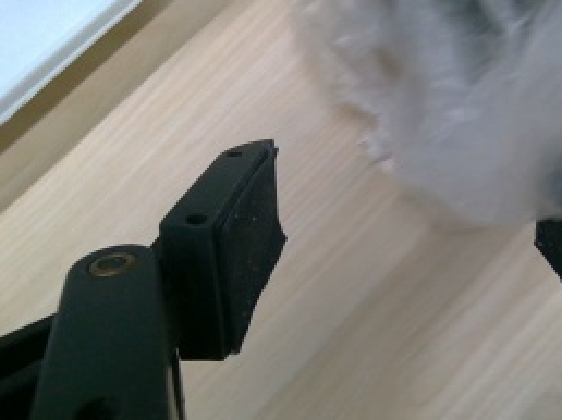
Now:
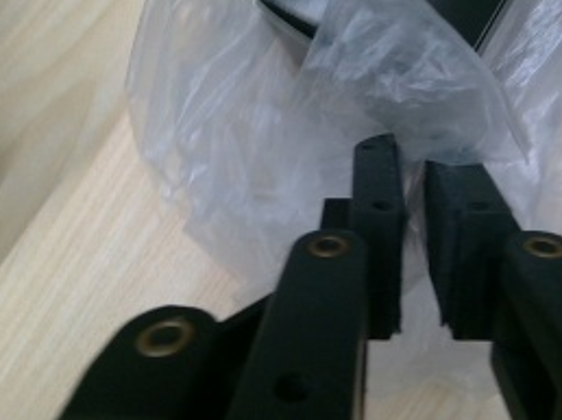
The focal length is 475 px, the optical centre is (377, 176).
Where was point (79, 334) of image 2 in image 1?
[231, 121]
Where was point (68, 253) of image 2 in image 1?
[231, 58]
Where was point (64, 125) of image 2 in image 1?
out of view
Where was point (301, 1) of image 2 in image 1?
out of view
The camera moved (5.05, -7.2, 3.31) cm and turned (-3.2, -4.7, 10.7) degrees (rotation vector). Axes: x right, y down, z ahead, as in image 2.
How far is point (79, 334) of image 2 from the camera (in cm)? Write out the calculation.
In image 1: (231, 121)
Lens distortion: small
Corrected for the turn = (231, 121) rotated by (3.2, 4.7, -10.7) degrees = (262, 120)
Parallax in y = 120 - 334 = -214 px
Pixels from centre = 120 - 176 = -56 px
Depth = (focal length * move down - pixels from centre * move ahead) / parallax = (475 * (-7.2) - (-56) * 3.31) / (-214) = (-3420 - (-185.36)) / (-214) = -3234.64 / (-214) = 15.1 cm
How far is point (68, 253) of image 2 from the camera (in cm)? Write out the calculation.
In image 1: (231, 58)
Lens distortion: small
Corrected for the turn = (231, 58) rotated by (3.2, 4.7, -10.7) degrees = (249, 58)
Parallax in y = 58 - 253 = -195 px
Pixels from centre = 58 - 176 = -118 px
Depth = (focal length * move down - pixels from centre * move ahead) / parallax = (475 * (-7.2) - (-118) * 3.31) / (-195) = (-3420 - (-390.58)) / (-195) = -3029.42 / (-195) = 15.5 cm
